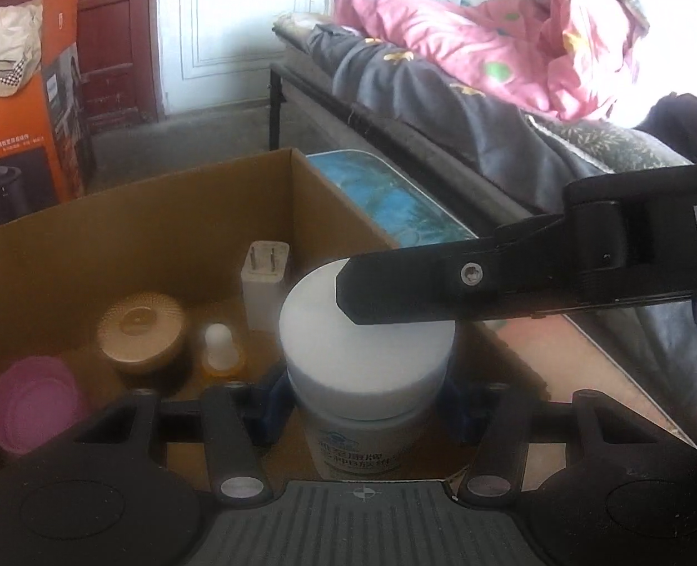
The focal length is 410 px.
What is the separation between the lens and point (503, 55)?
2.097 feet

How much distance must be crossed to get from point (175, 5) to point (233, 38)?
317mm

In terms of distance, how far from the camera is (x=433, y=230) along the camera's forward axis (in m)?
0.393

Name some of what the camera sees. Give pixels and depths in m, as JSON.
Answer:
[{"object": "cardboard box", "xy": [104, 214], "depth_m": 0.212}]

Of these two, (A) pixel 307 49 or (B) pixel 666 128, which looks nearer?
(B) pixel 666 128

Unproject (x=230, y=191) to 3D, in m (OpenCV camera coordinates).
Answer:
(-0.074, -0.057, 0.250)

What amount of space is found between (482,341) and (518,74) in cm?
64.4

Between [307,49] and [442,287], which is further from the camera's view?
[307,49]

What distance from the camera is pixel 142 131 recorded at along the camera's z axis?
158.5 cm

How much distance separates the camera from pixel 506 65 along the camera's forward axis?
628mm

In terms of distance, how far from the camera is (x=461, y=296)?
0.080 m

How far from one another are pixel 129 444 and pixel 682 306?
0.406 m

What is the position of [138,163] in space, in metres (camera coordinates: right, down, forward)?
(-0.795, -0.442, 1.385)

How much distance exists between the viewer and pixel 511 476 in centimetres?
6.4

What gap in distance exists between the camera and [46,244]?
0.200m

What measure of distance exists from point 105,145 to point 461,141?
1.582 m

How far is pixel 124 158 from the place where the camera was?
4.604 feet

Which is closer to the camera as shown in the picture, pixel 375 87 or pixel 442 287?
pixel 442 287
